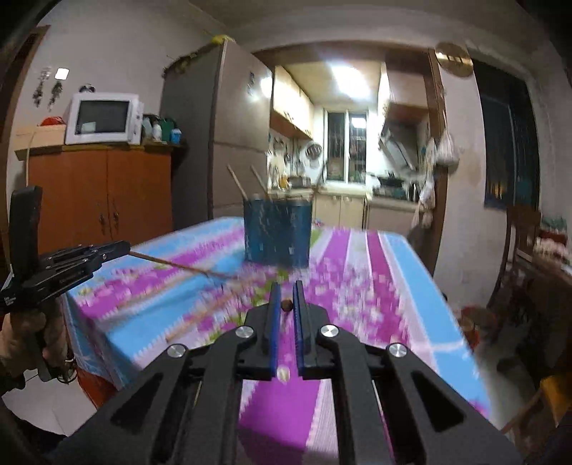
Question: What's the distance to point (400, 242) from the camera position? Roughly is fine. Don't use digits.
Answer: Sixty-seven centimetres

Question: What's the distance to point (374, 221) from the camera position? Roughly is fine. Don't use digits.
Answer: One hundred seventy centimetres

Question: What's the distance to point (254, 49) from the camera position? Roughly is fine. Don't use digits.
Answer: One hundred forty-two centimetres

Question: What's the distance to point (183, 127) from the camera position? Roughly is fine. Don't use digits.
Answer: One hundred ten centimetres

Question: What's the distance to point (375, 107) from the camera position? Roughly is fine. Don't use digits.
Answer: Three hundred one centimetres

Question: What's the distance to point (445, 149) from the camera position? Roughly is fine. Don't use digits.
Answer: One hundred ten centimetres

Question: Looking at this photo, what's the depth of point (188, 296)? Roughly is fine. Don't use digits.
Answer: Thirty-two centimetres

